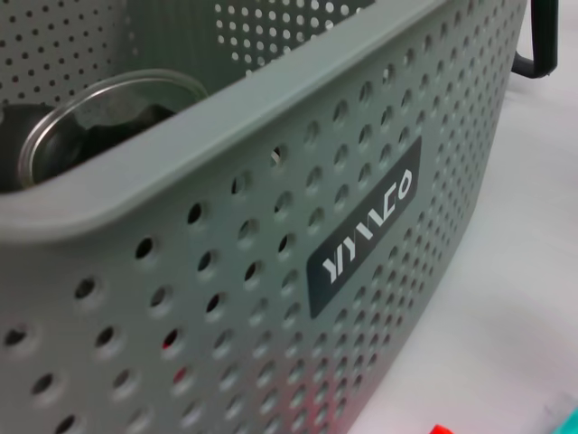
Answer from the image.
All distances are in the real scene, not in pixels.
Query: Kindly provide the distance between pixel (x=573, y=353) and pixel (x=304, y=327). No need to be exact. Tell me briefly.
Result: 0.16 m
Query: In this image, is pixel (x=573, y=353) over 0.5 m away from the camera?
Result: no
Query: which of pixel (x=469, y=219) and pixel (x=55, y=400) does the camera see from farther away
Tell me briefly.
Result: My answer is pixel (x=469, y=219).
